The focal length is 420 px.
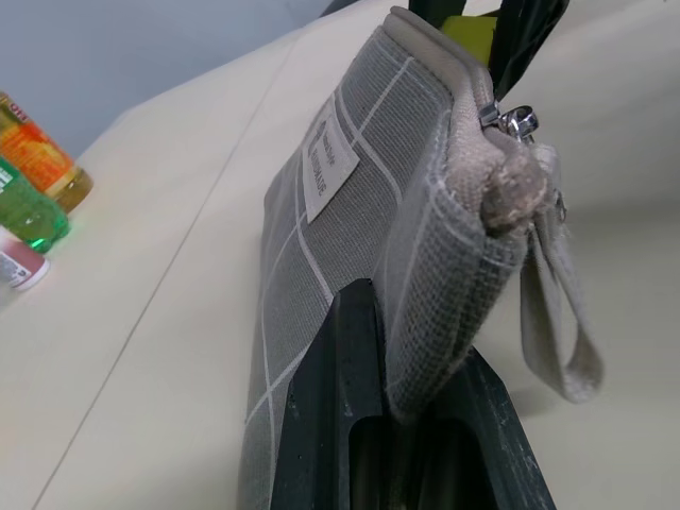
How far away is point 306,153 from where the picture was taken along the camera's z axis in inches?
6.41

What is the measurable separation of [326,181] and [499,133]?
2.85 inches

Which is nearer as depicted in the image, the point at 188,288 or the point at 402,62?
the point at 402,62

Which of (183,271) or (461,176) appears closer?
(461,176)

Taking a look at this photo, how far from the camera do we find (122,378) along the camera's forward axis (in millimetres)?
230

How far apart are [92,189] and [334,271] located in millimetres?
513

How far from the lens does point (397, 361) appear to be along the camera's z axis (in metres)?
0.061

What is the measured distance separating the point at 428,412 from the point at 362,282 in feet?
0.098

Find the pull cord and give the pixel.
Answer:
[559,320]

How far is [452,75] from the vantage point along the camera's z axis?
3.50 inches

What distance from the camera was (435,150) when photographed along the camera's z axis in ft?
0.221

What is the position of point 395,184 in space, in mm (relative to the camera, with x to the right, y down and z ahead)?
(13, -18, 102)

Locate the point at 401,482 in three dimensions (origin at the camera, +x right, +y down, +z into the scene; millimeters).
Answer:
(10, 36, 65)

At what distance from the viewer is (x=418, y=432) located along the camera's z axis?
62 millimetres

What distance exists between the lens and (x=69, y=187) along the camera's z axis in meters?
0.489

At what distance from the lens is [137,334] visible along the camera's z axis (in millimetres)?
253

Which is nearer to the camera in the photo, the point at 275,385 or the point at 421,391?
the point at 421,391

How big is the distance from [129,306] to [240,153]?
167mm
